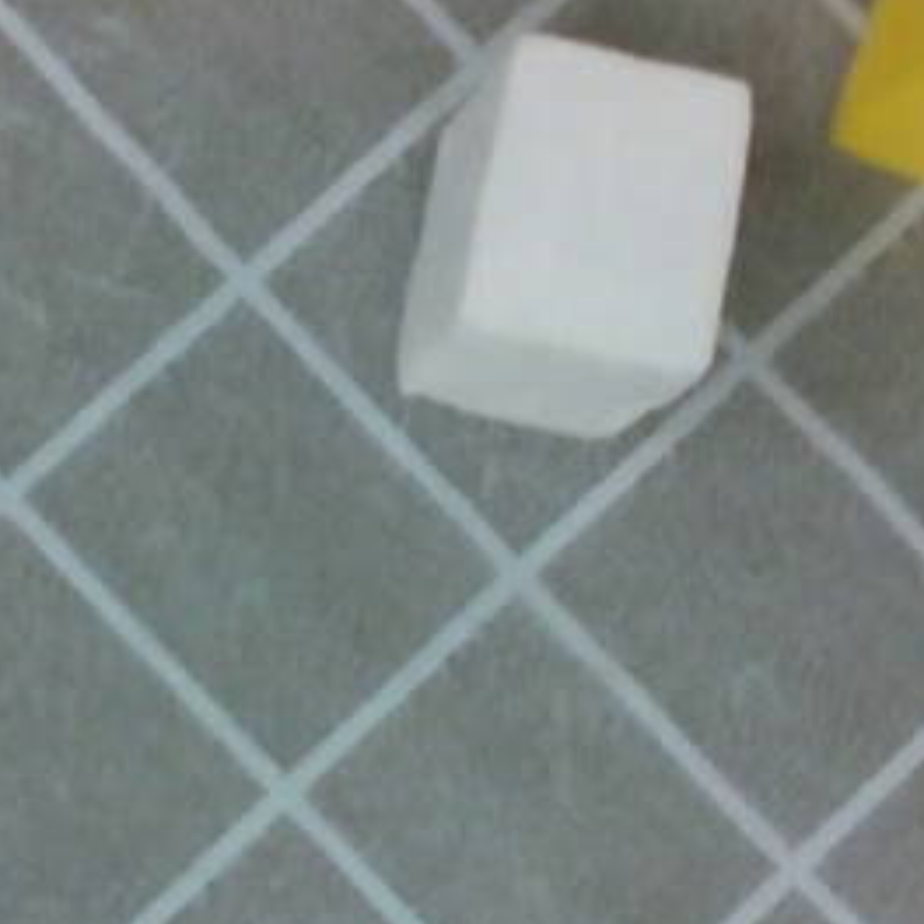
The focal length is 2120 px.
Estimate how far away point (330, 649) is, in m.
0.248
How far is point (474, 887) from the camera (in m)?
0.248
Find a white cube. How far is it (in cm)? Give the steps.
Pixel: (579, 232)
Edge pixels: (538, 428), (618, 51)
Size in the image = sqrt((618 - 538)^2 + (428 - 51)^2) = 385 px
Actual size: about 4.2 cm
Depth = focal length * actual size / size in the image = 2120 * 4.2 / 385 = 23.1 cm
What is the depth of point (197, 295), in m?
0.250
